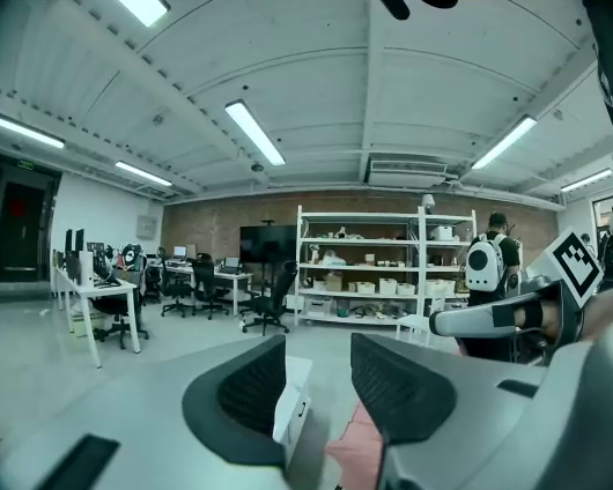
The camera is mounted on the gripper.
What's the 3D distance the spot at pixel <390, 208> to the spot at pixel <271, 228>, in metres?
About 2.53 metres
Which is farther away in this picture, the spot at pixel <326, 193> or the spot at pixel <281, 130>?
The spot at pixel <326, 193>
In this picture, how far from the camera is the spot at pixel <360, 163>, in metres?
About 2.93 metres
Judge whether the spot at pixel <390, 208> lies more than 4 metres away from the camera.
Nope
